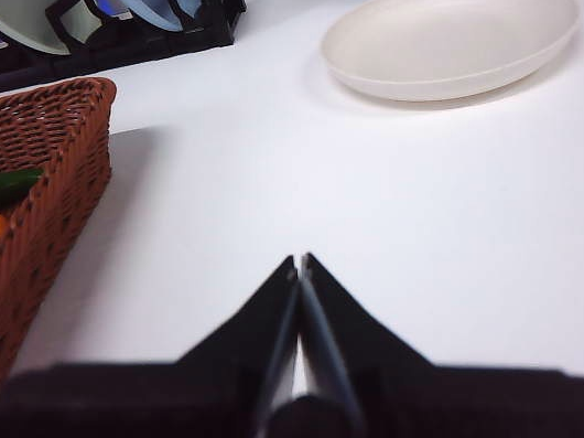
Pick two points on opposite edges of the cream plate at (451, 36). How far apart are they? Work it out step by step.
Physical size ≈ 18.9 cm
Opposite edges: (322, 55), (577, 23)
Size in the image = √((577 − 322)² + (55 − 23)²) = 257 px
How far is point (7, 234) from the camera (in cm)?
23.6
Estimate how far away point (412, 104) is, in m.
0.374
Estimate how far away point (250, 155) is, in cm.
37.1
